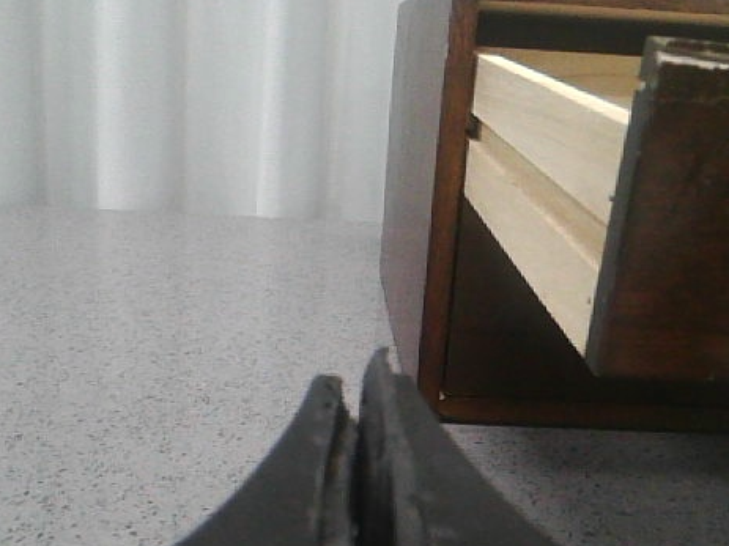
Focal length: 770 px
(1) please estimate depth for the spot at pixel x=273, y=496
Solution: Approximately 79 millimeters
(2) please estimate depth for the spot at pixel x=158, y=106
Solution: Approximately 750 millimeters
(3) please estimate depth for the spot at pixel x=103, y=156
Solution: Approximately 765 millimeters
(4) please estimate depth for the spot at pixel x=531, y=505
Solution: Approximately 317 millimeters
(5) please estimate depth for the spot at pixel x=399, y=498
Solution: Approximately 80 millimeters
